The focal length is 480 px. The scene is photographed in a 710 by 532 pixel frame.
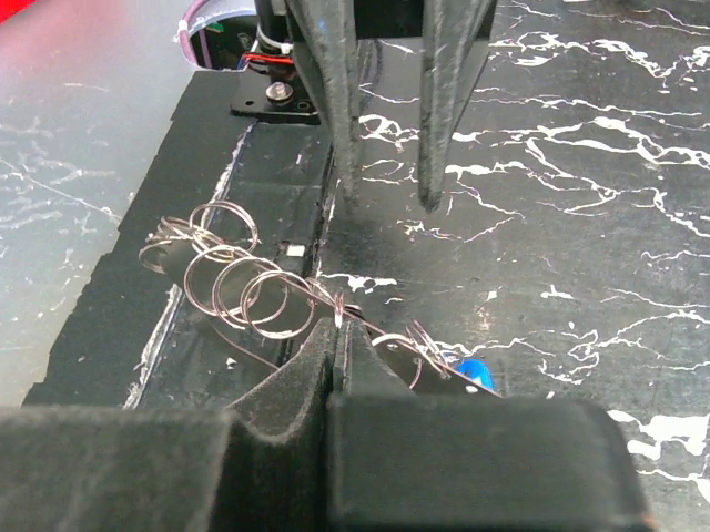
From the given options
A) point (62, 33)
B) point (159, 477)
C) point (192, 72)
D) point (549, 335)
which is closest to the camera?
point (159, 477)

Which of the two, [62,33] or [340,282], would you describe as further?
[62,33]

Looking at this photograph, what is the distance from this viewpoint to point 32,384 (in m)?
0.239

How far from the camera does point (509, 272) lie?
0.268 metres

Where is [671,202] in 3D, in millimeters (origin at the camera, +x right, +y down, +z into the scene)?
(197, -40, 294)

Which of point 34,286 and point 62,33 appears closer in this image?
point 34,286

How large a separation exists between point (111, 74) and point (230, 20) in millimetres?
118

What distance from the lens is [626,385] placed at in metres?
0.227

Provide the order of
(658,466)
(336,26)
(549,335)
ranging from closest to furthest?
(336,26) → (658,466) → (549,335)

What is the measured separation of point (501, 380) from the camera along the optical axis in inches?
9.10

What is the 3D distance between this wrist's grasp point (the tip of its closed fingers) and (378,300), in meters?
0.112

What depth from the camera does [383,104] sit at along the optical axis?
1.183 feet

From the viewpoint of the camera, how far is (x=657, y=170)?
31.0 centimetres

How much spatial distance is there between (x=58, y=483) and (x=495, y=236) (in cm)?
27.4

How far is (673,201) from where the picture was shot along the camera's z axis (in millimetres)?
294

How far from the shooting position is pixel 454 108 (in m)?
0.129

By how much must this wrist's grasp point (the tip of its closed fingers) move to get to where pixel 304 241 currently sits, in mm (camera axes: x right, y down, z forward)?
(-25, -34, 141)

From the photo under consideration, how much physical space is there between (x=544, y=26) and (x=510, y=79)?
0.296ft

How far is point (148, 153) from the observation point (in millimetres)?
336

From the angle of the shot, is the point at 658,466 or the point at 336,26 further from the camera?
the point at 658,466

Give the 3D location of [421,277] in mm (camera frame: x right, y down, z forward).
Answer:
(37, 7, 268)

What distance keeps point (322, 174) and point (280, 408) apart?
0.259 metres

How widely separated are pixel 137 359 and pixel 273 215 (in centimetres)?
11.5

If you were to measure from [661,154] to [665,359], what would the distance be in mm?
158

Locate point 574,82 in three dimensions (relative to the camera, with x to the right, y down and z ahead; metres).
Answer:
(0.170, -0.142, 0.368)

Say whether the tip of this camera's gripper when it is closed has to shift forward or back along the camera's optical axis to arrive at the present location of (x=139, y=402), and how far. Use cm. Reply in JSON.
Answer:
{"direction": "forward", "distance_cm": 8.2}

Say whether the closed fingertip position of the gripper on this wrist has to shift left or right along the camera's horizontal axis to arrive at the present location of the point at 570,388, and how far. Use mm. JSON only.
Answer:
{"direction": "right", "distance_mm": 108}
